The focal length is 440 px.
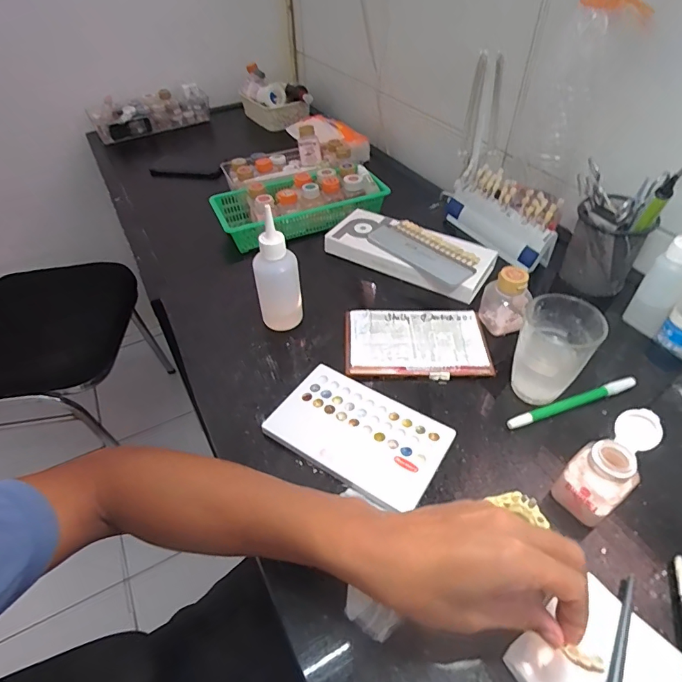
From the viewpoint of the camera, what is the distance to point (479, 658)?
288 millimetres

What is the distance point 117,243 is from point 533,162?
971mm

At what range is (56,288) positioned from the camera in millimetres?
1117

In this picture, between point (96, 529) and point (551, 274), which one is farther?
point (551, 274)

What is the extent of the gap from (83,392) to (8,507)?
2.467 ft

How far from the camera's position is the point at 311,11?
3.587 feet

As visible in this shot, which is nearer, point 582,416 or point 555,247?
point 582,416

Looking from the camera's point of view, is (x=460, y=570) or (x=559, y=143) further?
(x=559, y=143)

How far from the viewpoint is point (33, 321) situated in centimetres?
106.4

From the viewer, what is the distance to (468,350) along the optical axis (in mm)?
469

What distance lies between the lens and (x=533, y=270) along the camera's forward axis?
580mm

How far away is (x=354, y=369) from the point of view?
45.9 cm

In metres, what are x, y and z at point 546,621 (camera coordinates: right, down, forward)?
(0.122, 0.166, 0.260)

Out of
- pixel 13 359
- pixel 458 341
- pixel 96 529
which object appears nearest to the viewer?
pixel 96 529

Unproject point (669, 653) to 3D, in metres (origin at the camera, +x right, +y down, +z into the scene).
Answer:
(0.215, 0.205, 0.288)

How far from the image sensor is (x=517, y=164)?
0.599 meters

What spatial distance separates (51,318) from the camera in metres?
1.062

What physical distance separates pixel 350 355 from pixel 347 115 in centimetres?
83.7

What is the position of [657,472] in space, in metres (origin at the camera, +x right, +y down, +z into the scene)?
(0.275, 0.114, 0.382)

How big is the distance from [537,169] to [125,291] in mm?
977

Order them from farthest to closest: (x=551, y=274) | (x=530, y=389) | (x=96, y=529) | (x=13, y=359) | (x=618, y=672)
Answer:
(x=13, y=359)
(x=551, y=274)
(x=530, y=389)
(x=96, y=529)
(x=618, y=672)

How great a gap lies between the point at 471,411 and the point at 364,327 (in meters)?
0.148

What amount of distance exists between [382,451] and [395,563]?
133mm
